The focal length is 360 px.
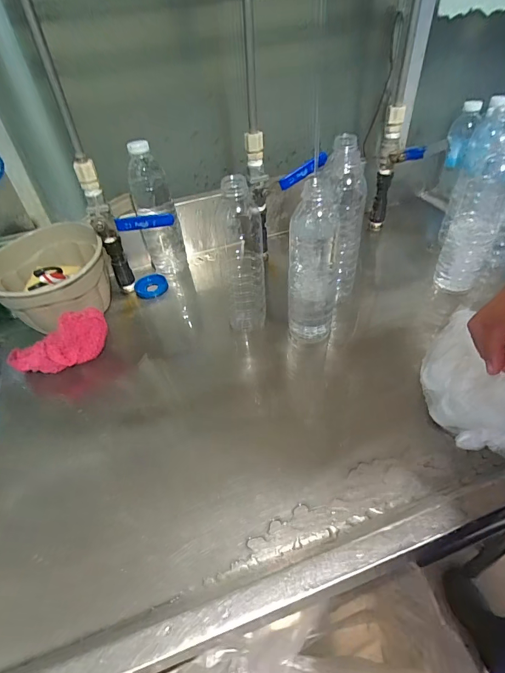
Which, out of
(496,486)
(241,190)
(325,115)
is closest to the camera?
(496,486)

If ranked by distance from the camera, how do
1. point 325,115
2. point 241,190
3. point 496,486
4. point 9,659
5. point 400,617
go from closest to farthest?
1. point 9,659
2. point 496,486
3. point 241,190
4. point 400,617
5. point 325,115

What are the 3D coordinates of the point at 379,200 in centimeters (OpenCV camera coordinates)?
(23.8, -25.1, 70.2)

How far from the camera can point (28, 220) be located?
71.4 centimetres

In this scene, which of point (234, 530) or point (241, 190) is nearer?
point (234, 530)

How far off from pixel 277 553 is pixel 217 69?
92.3 centimetres

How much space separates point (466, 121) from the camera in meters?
0.76

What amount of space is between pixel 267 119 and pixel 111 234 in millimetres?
348

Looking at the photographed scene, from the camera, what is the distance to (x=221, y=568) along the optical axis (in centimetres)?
30.7

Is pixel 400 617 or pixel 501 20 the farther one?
pixel 501 20

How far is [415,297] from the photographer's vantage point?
0.58 m

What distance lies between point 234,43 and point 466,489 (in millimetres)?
820

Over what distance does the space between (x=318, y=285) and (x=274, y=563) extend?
0.32 m

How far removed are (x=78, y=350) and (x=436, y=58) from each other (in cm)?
84.1

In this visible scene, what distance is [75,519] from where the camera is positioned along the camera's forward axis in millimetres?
356

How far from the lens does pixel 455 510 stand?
1.081ft

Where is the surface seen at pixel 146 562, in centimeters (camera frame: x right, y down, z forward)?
(-9.8, 21.2, 31.8)

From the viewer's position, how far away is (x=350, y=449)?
1.271ft

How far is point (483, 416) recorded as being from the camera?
332 mm

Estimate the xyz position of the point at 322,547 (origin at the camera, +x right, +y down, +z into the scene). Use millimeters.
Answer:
(64, 193, 313)

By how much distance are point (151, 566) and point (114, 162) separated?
88.0 cm

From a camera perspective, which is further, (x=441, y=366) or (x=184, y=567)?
(x=441, y=366)

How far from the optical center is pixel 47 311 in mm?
521
